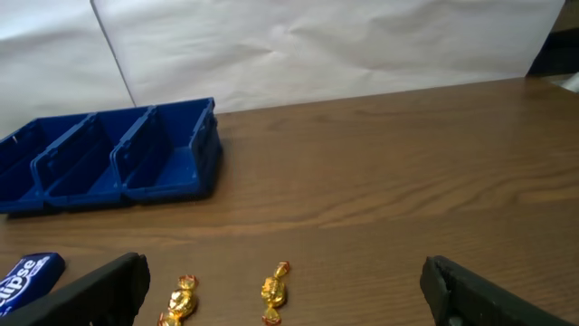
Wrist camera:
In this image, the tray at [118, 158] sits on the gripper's left.
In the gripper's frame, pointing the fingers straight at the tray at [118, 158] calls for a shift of 8.2 inches left and 3.4 inches down.
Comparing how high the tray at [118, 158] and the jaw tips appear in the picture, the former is higher.
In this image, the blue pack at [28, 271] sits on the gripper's left.
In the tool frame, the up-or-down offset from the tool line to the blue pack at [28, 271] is 6.0 inches down.
